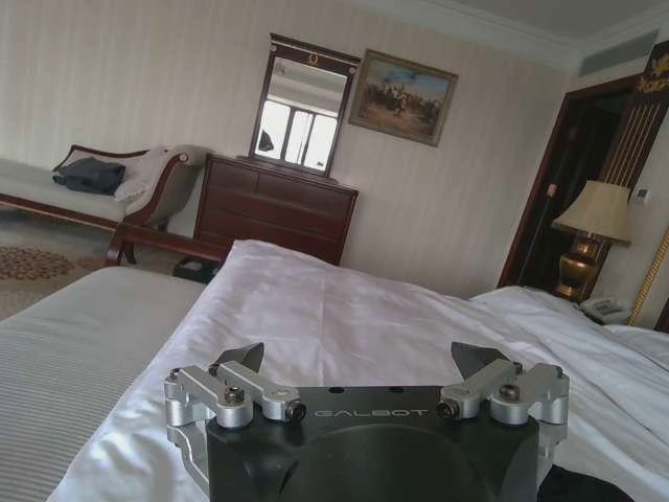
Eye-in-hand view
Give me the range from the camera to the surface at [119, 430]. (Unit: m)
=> 0.57
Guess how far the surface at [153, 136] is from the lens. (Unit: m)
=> 3.41
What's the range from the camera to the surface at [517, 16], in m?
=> 3.23
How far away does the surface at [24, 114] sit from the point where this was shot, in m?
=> 3.31
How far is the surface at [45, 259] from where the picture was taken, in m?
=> 2.56
